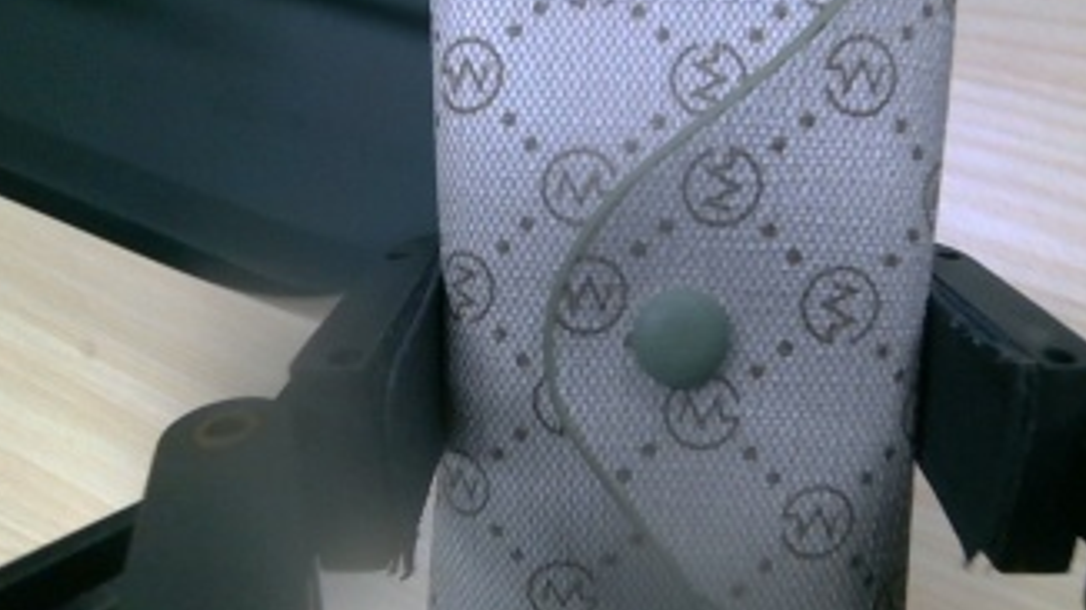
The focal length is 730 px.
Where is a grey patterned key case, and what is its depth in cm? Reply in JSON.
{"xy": [694, 325], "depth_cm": 7.5}
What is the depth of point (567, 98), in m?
0.074
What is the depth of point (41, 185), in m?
0.247
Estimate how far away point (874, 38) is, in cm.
7.1
